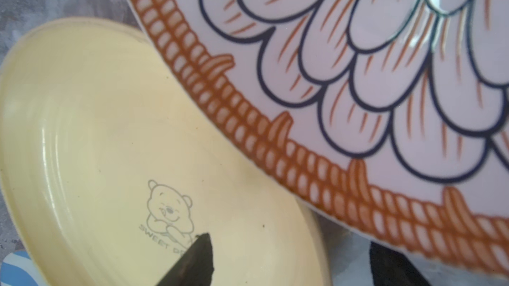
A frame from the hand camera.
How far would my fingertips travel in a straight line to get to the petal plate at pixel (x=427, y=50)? 3.2 inches
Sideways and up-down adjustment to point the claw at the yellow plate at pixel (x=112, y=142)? left by 4.0 inches, up by 0.5 inches
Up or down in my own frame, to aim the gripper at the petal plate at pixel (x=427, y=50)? up
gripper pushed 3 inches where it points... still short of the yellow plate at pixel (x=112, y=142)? no
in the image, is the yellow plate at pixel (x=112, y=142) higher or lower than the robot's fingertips higher
